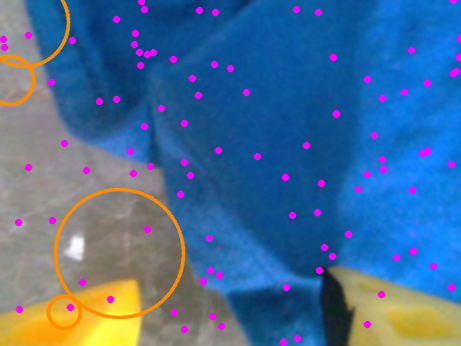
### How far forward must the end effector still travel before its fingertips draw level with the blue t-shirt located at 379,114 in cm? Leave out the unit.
2.0

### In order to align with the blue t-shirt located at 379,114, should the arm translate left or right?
right

